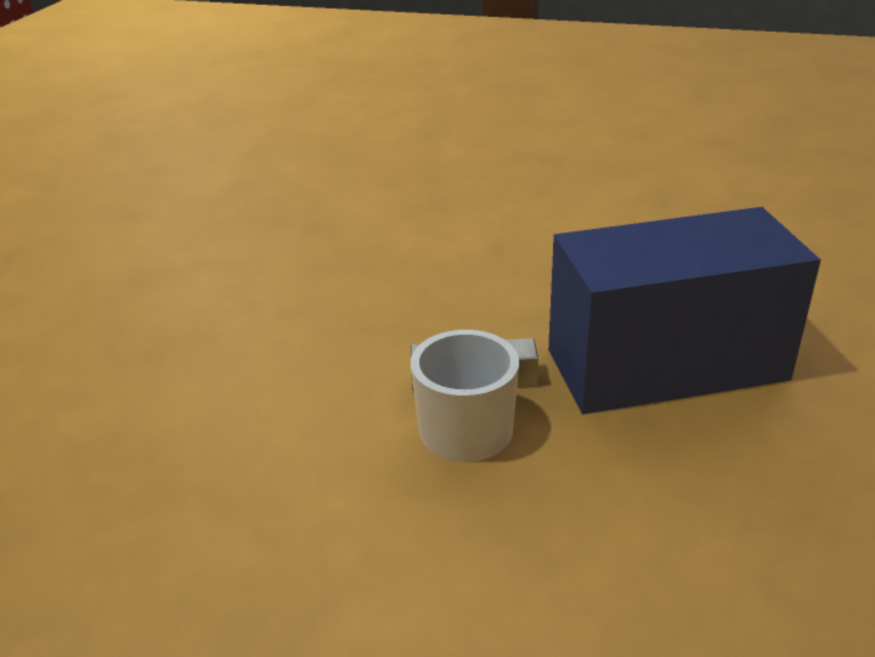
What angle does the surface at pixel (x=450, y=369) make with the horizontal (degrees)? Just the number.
87
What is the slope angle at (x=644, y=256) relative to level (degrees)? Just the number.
0
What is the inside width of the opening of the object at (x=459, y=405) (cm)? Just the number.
4.5
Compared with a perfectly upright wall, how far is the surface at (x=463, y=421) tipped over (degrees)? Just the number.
3
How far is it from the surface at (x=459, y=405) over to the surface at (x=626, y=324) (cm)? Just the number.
9.4
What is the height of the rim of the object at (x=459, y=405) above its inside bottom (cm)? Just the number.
3.6
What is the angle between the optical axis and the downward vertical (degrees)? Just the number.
55
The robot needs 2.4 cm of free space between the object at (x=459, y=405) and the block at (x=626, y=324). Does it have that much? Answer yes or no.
Yes.
